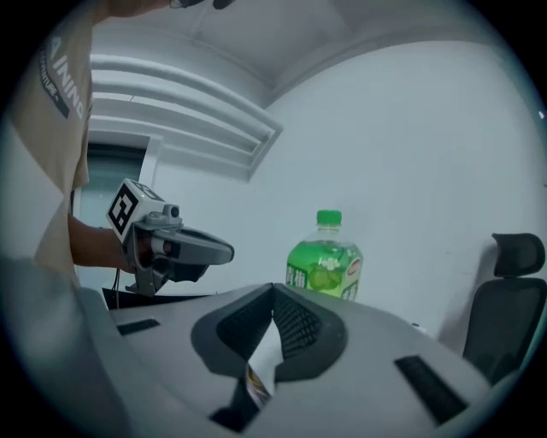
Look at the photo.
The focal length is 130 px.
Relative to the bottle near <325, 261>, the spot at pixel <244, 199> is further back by 1.263 m.
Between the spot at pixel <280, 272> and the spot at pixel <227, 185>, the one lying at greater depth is the spot at pixel <227, 185>.
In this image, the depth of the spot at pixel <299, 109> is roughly 0.909 m.
